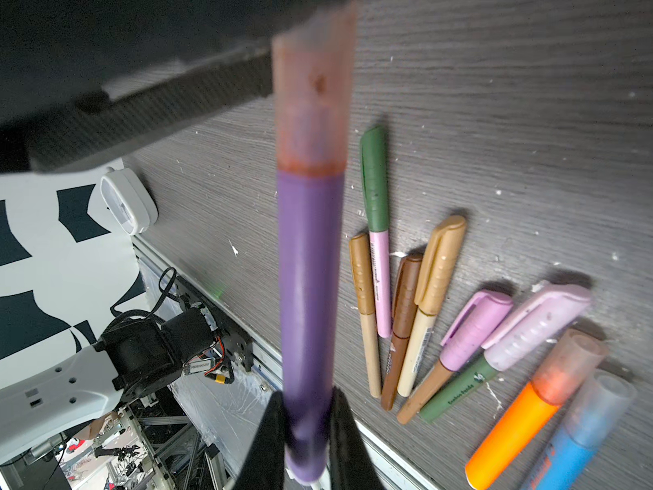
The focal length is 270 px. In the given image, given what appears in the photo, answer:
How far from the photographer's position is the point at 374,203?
17.1cm

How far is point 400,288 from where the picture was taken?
183 mm

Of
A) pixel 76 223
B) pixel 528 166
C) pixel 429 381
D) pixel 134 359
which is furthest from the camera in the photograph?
pixel 76 223

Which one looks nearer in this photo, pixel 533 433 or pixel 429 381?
pixel 533 433

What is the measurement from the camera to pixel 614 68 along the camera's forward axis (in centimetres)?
10.8

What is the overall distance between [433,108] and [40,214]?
0.634 meters

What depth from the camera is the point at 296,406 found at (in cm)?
7.3

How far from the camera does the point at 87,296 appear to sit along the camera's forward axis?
548 millimetres

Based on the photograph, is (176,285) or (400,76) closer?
(400,76)

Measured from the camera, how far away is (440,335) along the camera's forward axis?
7.42 inches

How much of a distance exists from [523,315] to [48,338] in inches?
30.02

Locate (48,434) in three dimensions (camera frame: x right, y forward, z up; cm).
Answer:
(-27.0, 24.5, -17.2)

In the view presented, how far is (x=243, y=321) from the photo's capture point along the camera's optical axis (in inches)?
14.42

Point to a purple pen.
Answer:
(310, 276)

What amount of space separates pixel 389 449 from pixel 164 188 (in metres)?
0.412

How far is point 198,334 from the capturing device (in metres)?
0.379

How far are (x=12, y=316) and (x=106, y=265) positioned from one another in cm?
16.0

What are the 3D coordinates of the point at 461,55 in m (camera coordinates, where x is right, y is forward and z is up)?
(0.062, 0.132, 0.082)
